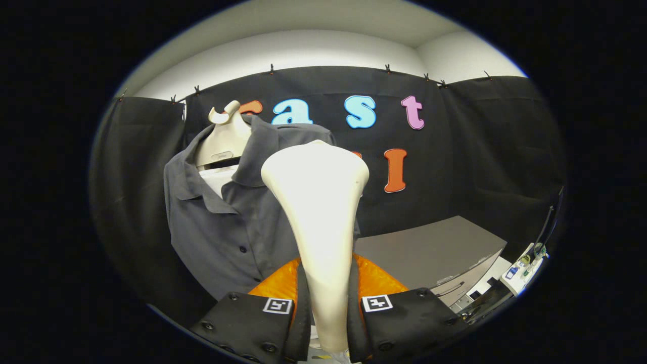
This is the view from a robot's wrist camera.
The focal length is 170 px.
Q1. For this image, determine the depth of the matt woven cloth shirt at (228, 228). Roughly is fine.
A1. 28 centimetres

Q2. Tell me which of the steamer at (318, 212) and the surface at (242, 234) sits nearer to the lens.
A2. the steamer at (318, 212)

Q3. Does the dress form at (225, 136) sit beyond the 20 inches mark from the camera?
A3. nope

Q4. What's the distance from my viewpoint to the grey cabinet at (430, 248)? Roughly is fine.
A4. 44 centimetres

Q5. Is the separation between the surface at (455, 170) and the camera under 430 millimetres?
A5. nope

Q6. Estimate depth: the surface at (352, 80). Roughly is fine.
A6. 87 centimetres

